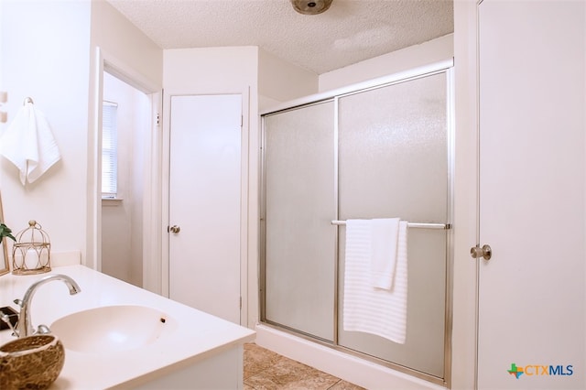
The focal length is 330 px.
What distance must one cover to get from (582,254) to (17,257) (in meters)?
2.11

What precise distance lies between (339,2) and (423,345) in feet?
6.66

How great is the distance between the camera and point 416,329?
177 centimetres

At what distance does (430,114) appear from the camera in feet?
5.62

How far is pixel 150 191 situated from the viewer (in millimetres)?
2627

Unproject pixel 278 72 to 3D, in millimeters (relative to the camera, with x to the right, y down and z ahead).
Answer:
(-121, -1038, 2820)

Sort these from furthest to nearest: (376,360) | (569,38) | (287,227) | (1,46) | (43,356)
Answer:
(287,227)
(376,360)
(1,46)
(569,38)
(43,356)

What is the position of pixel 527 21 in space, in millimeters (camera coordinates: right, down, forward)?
(762, -563, 1077)

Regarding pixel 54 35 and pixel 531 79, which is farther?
pixel 54 35

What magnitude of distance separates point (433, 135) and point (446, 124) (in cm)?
8

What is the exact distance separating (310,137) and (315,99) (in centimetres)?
26

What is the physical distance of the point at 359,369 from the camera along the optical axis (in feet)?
6.37

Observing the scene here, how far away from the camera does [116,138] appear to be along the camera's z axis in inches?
123

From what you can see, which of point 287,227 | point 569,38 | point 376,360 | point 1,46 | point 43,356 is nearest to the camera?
point 43,356

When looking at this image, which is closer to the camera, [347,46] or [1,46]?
[1,46]

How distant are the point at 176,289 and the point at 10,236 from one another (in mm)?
1393

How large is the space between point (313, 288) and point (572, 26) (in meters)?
1.86

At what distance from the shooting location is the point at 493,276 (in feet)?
4.03

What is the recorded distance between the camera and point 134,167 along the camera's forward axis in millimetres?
3203

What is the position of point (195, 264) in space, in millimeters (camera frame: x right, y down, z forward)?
(-765, 543, 2605)

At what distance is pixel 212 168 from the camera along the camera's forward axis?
2.62m

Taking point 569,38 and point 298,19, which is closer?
point 569,38

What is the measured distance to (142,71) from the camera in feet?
7.83
